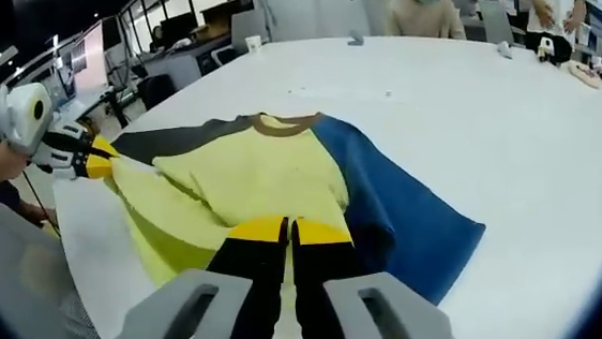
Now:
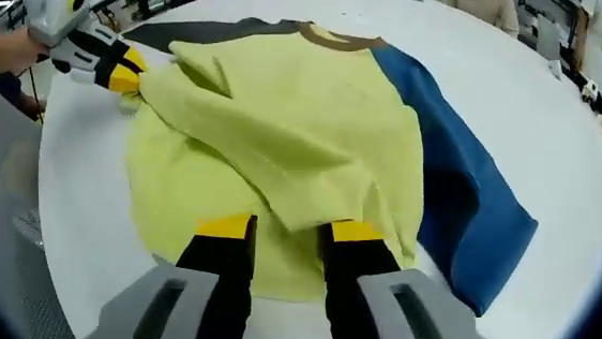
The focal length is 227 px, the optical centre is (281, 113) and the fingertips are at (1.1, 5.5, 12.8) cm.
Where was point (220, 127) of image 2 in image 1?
[203, 229]
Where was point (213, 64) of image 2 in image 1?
[190, 177]
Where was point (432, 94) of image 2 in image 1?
[365, 154]
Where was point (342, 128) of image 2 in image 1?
[291, 208]
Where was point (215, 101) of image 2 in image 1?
[195, 207]
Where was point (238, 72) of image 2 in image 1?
[209, 177]
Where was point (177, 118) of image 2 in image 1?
[167, 222]
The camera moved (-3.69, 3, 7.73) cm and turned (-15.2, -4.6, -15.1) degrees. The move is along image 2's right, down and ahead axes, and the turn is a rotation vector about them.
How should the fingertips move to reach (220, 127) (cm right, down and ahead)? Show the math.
Same point in image 1: (203, 229)
Lens distortion: too large to triangulate
Depth ≈ 16.6 cm
Right of the camera = (x − centre x) × depth / focal length = (220 − 281) × 16.6 / 227 = -4.5 cm
Down from the camera = (y − centre y) × depth / focal length = (127 − 113) × 16.6 / 227 = 1.0 cm
Offset = (right, down, depth) − fingertips = (-4.5, 1.0, 16.6) − (1.1, 5.5, 12.8) = (-5.6, -4.5, 3.8) cm
Is that point where the fingertips would close? no
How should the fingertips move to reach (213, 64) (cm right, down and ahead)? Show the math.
Same point in image 1: (190, 177)
Lens distortion: too large to triangulate
Depth ≈ 24.3 cm
Right of the camera ≈ -7.6 cm
Down from the camera ≈ -5.5 cm
Offset = (right, down, depth) − fingertips = (-7.6, -5.5, 24.3) − (1.1, 5.5, 12.8) = (-8.7, -11.0, 11.5) cm
Is that point where the fingertips would close? no
